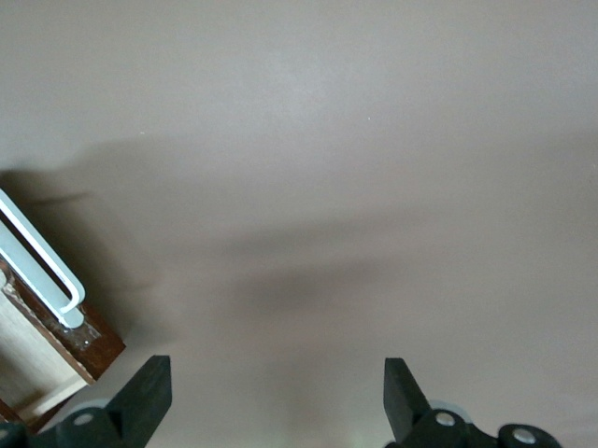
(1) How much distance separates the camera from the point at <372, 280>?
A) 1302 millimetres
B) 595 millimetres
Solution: B
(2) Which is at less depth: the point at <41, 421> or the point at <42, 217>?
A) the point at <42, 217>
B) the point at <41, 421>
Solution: B
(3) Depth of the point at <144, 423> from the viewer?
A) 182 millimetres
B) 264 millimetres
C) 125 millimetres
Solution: C
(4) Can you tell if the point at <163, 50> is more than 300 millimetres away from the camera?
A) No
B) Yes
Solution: B
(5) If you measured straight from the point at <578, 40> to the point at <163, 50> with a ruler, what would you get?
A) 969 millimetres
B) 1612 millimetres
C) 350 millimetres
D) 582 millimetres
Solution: D
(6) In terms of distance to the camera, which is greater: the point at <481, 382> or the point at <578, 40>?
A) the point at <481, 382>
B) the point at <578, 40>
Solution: A
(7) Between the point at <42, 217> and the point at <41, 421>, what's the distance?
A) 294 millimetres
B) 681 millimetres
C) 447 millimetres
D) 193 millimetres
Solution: A
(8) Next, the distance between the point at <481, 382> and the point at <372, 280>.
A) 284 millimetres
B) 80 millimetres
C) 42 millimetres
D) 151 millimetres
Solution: A
